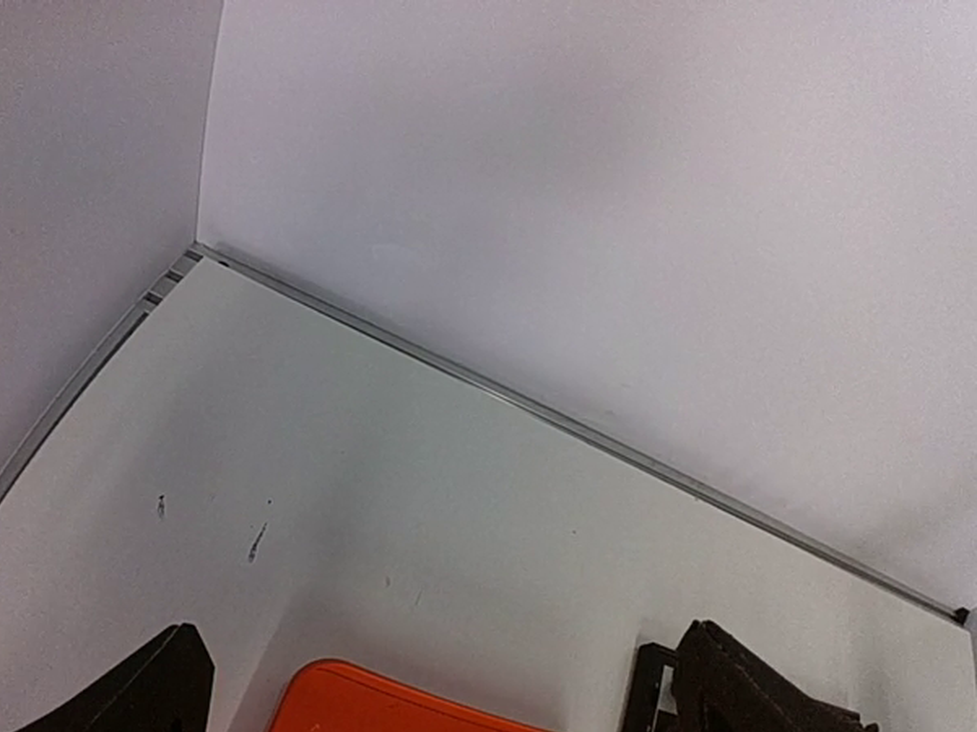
what in-plane offset gets the end effector aligned with the orange tray at <347, 724> in the wrist cam view
Answer: left: 5.2 cm / down: 19.4 cm
How far away from the viewer does the orange tray at <347, 724> sit?
Answer: 26.1 cm
